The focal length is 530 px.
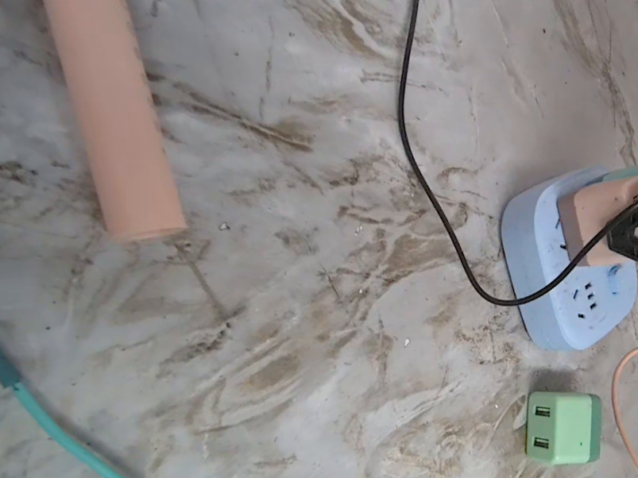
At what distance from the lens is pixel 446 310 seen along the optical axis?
285 mm

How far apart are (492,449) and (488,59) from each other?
0.218 m

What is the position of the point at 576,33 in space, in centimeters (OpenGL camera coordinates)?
(18.3, 13.6, -37.2)

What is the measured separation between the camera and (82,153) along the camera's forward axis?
0.719ft

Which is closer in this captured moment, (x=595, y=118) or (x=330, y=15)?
(x=330, y=15)

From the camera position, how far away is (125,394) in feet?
0.693

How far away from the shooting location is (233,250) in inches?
9.33

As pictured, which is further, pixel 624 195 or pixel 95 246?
pixel 624 195

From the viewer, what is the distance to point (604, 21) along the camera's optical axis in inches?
15.39

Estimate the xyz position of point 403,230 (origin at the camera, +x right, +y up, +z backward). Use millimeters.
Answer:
(45, 3, -278)

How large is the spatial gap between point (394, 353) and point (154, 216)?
125 mm

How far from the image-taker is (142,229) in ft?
0.672

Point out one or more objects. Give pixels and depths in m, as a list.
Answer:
- green cube (562, 429): 0.283 m

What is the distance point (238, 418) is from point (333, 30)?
172 mm

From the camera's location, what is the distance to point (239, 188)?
242mm

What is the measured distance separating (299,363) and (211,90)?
0.364 ft

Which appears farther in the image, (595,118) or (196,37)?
(595,118)

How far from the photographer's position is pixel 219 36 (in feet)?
0.815
